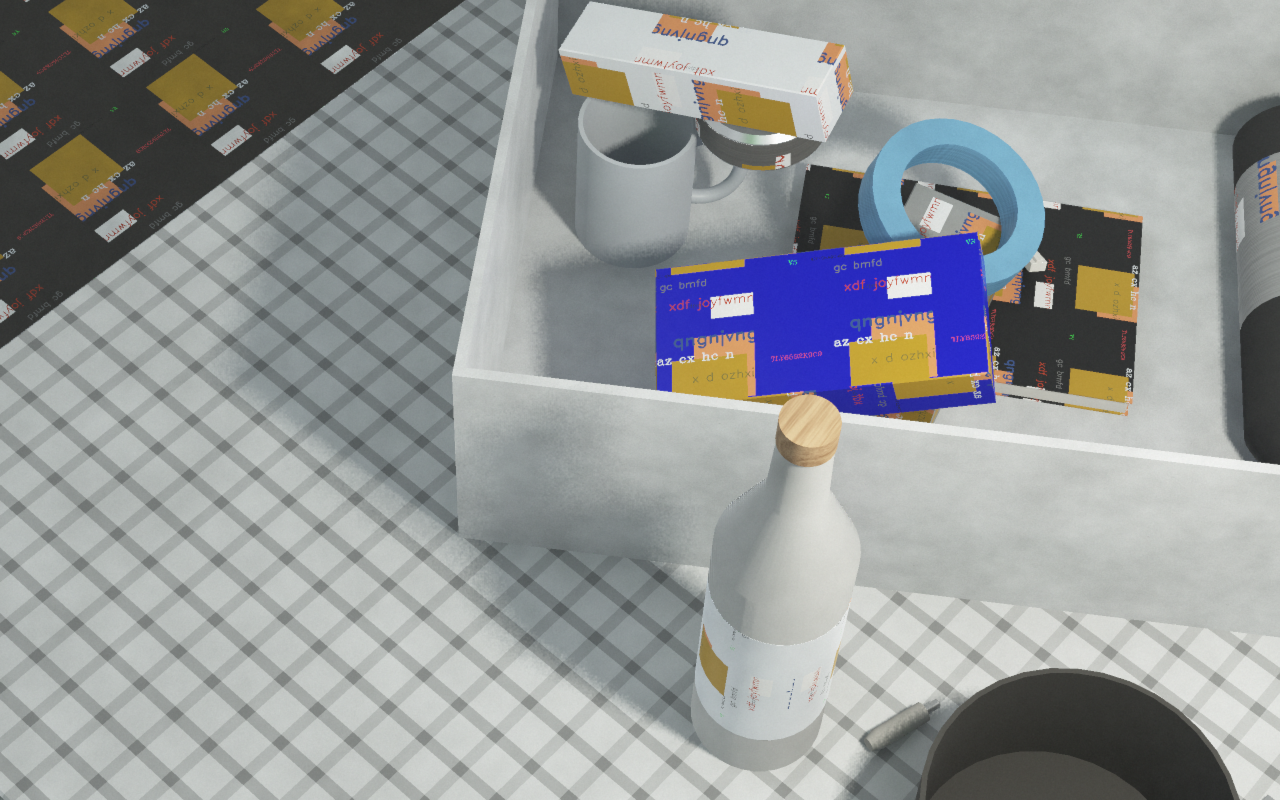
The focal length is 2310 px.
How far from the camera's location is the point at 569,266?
59.40 inches

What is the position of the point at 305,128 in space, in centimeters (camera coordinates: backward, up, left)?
(-157.0, 18.5, 22.8)

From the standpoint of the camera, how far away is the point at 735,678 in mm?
1233

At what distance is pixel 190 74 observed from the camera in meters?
2.774

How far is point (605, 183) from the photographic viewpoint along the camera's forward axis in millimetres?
1448

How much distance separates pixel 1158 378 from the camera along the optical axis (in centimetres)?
147.8

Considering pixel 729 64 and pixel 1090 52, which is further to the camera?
pixel 1090 52

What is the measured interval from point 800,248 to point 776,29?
0.536 ft

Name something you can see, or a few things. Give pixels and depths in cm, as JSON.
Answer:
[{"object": "bottle", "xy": [776, 600], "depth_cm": 115.7}]

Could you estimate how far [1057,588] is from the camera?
136.1 cm

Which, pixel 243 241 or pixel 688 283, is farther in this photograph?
pixel 243 241

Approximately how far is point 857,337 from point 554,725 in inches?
11.09

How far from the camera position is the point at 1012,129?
5.226 feet

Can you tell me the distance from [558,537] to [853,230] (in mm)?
304

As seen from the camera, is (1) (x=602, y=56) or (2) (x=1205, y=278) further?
(2) (x=1205, y=278)

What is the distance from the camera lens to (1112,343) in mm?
1474

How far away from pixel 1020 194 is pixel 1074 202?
0.171 metres

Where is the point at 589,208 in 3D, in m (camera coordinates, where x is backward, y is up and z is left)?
(-1.481, 0.123, 0.032)
